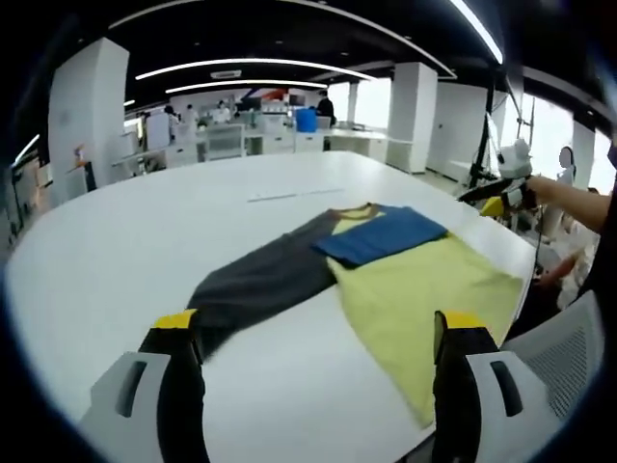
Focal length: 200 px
**Question:** Is the camera closer to pixel (367, 216) than to pixel (374, 379)?
**Answer:** no

**Question:** In terms of distance from the camera, does pixel (425, 126) exceed pixel (177, 183)?
**Answer:** yes

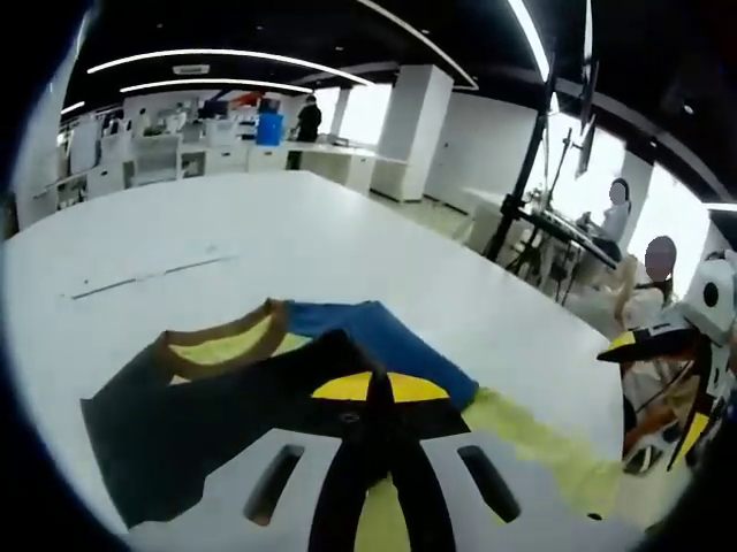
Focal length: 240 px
**Question:** Is the camera closer to pixel (206, 261) than to pixel (518, 132)?
**Answer:** yes

**Question:** In terms of distance from the camera, does pixel (274, 299) exceed pixel (415, 109)?
**Answer:** no

